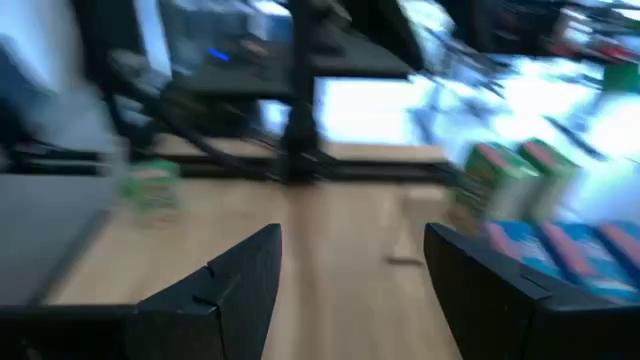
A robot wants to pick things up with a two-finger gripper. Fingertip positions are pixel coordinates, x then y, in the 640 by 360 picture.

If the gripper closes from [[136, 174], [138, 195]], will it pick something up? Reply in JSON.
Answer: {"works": true}

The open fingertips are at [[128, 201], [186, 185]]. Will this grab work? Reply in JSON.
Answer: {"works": false, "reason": "misses"}

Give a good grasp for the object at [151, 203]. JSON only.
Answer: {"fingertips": [[122, 183], [177, 178]]}

